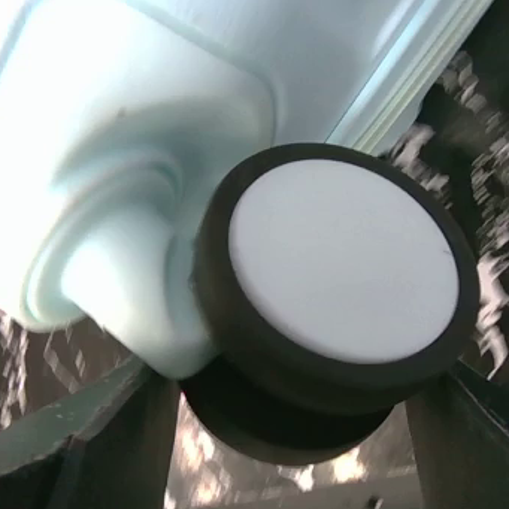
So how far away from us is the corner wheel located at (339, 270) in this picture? 10.4 centimetres.
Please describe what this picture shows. The picture shows a close-up of a round, wheel-like part with a white face and a black rim beside a pale, glossy moulded object, with dark gripper fingers at the lower edge and a dark, mottled, shiny surface behind.
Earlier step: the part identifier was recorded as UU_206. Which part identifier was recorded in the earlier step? UU_206
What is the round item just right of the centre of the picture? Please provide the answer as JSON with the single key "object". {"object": "black-rimmed disc with a white face, resembling a wheel"}
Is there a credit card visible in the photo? No, there is not.
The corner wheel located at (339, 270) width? 5.1 centimetres.
